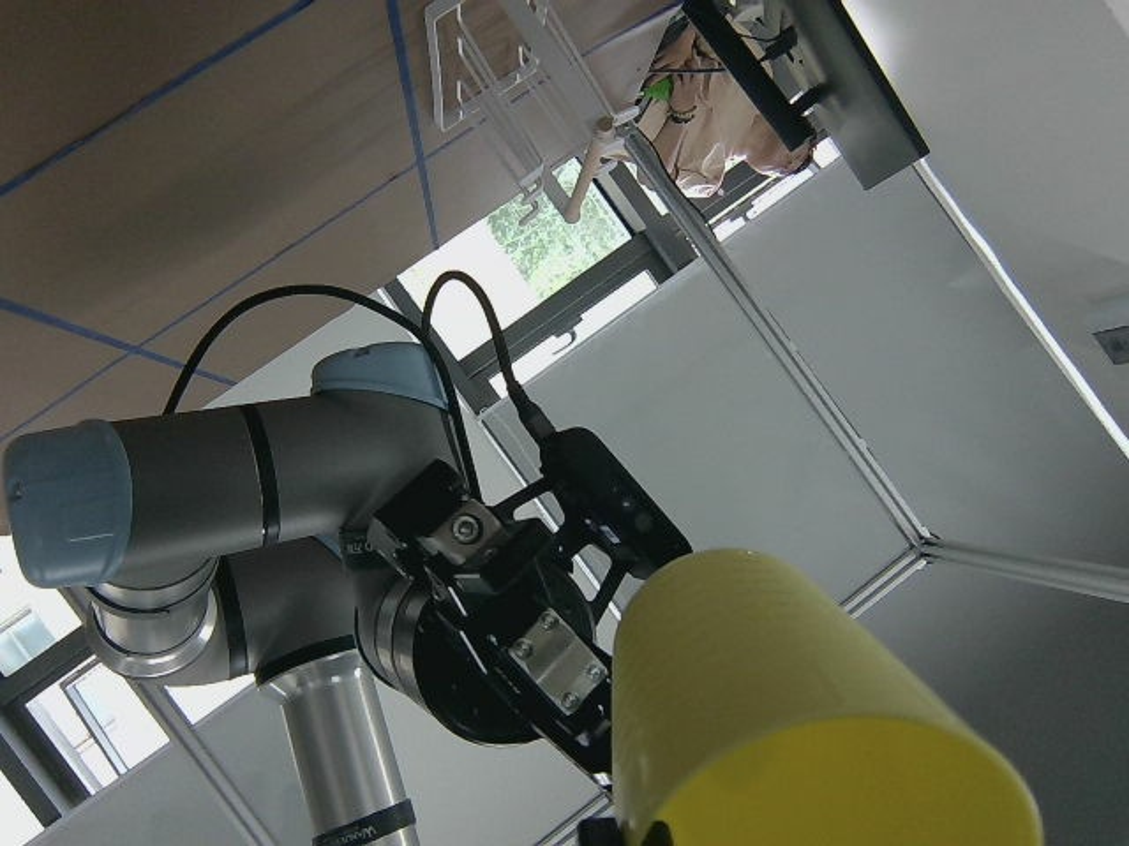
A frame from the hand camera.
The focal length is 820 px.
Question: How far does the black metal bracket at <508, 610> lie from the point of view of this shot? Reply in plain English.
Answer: Depth: 12.7in.

